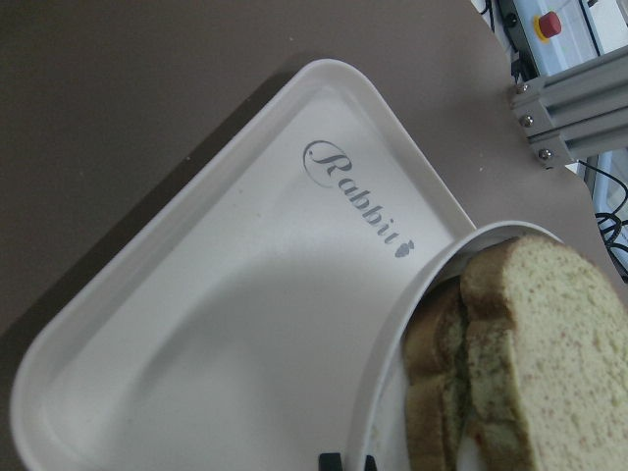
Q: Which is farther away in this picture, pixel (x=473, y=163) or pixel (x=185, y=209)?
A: pixel (x=473, y=163)
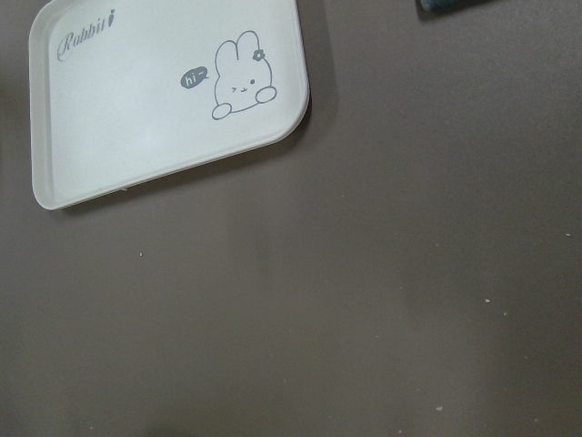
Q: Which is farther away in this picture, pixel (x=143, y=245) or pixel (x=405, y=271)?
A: pixel (x=143, y=245)
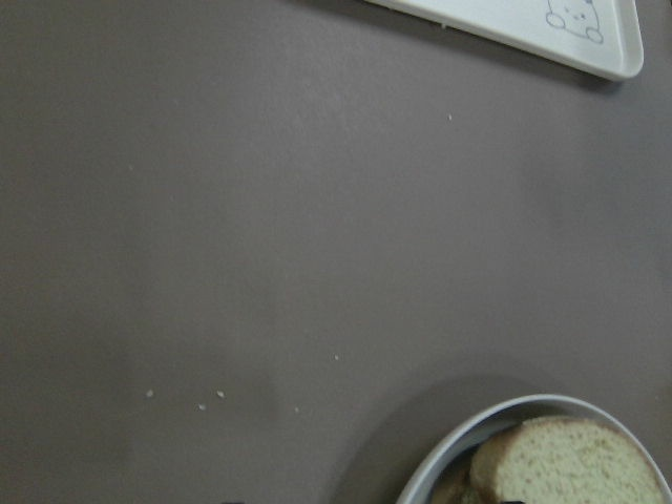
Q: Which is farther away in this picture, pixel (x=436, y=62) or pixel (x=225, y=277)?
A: pixel (x=436, y=62)
